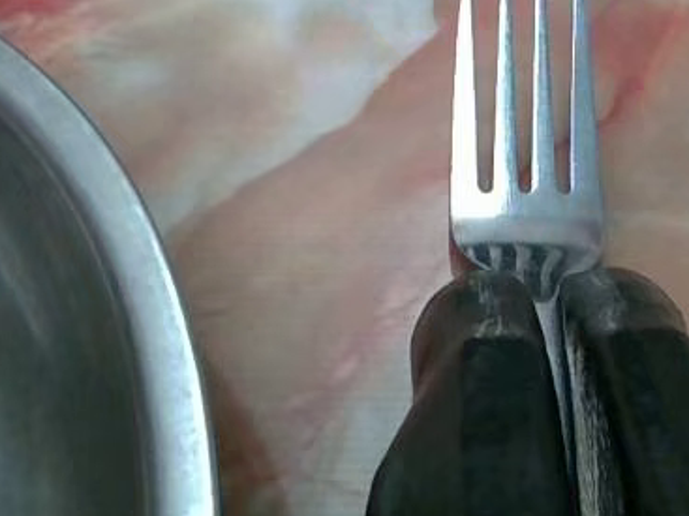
Operator: Estimate the distance between the camera and the spot at pixel (464, 42). In mm, please. Answer in a sentence.
Robot: By my estimate, the spot at pixel (464, 42) is 143 mm from the camera.
Operator: Which is farther out, the spot at pixel (487, 351) or the fork near (528, 224)? Answer in a sentence.
Robot: From the camera's viewpoint, the farther of the spot at pixel (487, 351) and the fork near (528, 224) is the fork near (528, 224).
Operator: The spot at pixel (363, 286) nearer to the lens than the spot at pixel (136, 344)? Answer yes or no.
Robot: No.
Operator: Please report the distance between the lens and the spot at pixel (438, 259). In mm, please. Answer in a sentence.
Robot: The estimated depth of the spot at pixel (438, 259) from the camera is 115 mm.
Operator: Which is the closer of the two, the spot at pixel (45, 10) or the spot at pixel (15, 233)? Answer in a sentence.
Robot: Of the two, the spot at pixel (45, 10) and the spot at pixel (15, 233), the one nearest the camera is the spot at pixel (15, 233).
Operator: Can you estimate how far the fork near (528, 224) is from the spot at pixel (487, 351)? In mm, please. Answer in a sentence.
Robot: The actual distance between the spot at pixel (487, 351) and the fork near (528, 224) is close to 46 mm.
